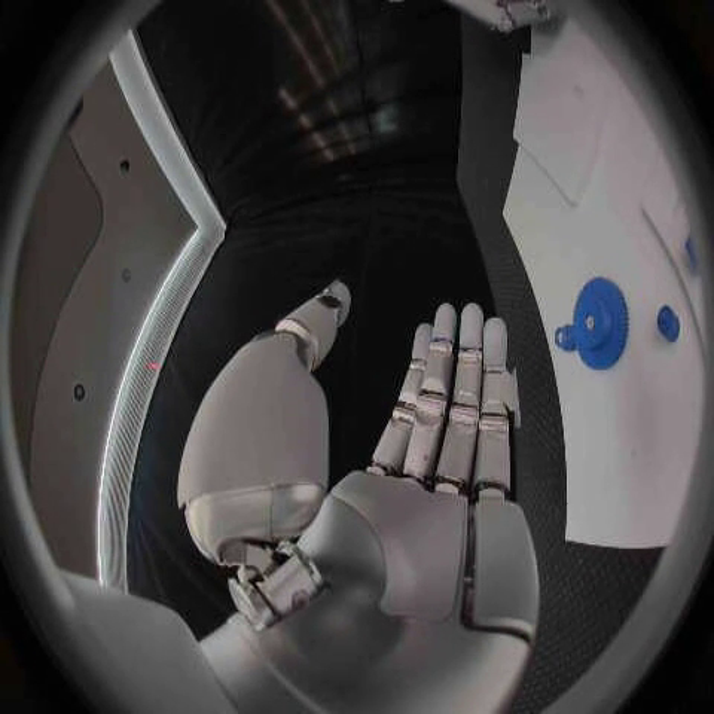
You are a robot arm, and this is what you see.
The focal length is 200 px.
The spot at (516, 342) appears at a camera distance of 258 millimeters.
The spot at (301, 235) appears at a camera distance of 1055 millimeters.
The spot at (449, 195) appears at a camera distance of 890 millimeters.
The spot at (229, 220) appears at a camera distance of 1344 millimeters.
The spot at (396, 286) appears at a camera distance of 786 millimeters.
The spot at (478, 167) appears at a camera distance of 347 millimeters.
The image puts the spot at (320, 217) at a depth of 1071 millimeters.
